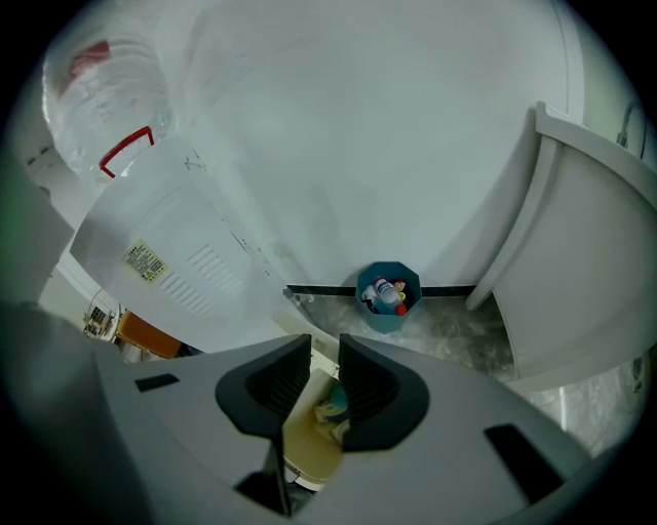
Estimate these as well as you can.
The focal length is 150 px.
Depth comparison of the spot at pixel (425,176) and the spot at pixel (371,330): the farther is the spot at pixel (371,330).
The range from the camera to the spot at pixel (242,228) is 22.8 in.
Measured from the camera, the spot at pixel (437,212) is 15.8 in away.
